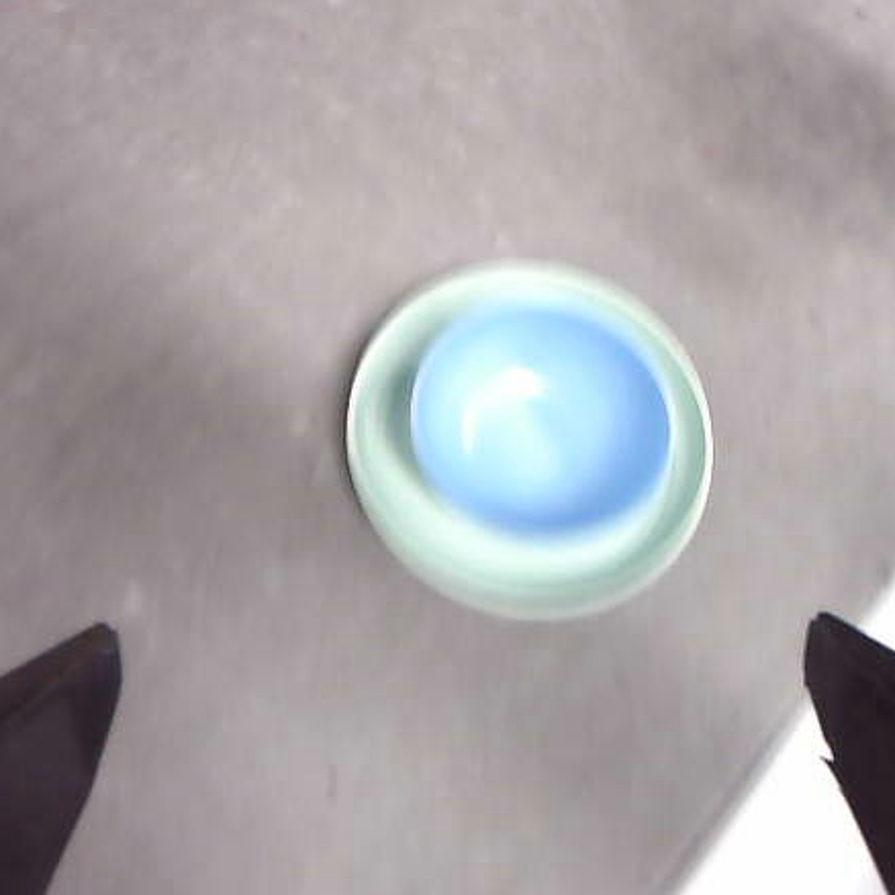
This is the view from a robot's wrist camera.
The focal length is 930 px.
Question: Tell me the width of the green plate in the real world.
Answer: 20cm

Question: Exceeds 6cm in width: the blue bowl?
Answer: yes

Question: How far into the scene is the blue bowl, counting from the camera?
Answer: 53cm

